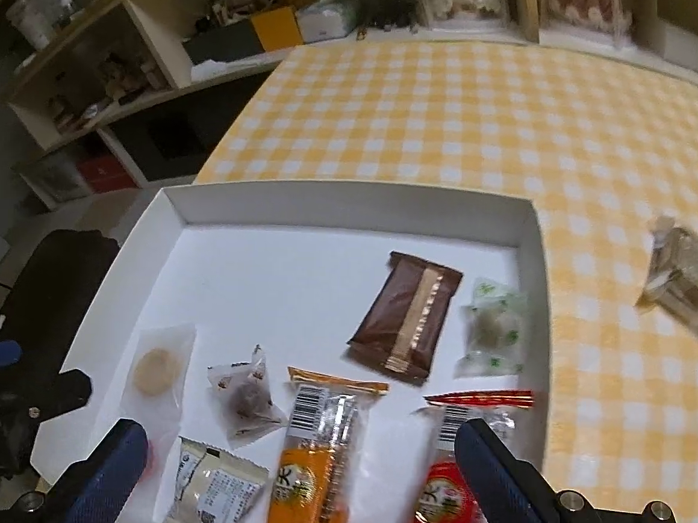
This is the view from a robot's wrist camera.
> If you rotated the image a full 360 degrees, which side of the cream packet at (x=214, y=495) would the green-white packet at (x=494, y=333) be on, right or left?
Right
> Is a small leftward camera yaw a good way to centre the green-white packet at (x=494, y=333)?
No
> Would a gripper starting at the right edge of the image have more or less risk of hitting the cream packet at (x=214, y=495) than one at the left edge?
Less
